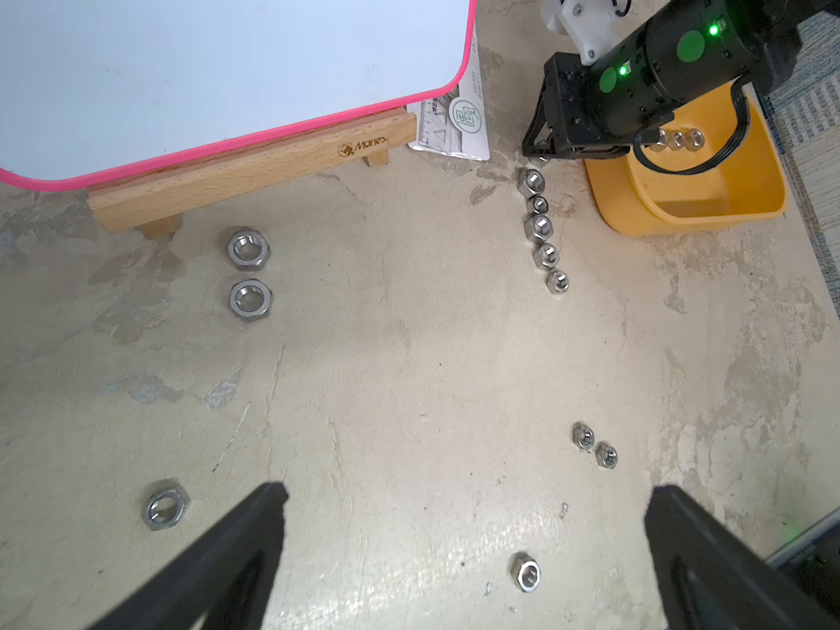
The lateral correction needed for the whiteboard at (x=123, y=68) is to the left.
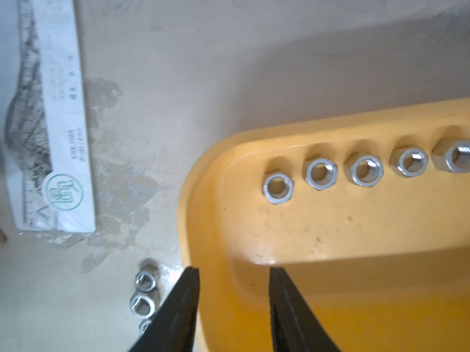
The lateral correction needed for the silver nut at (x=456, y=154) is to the right.
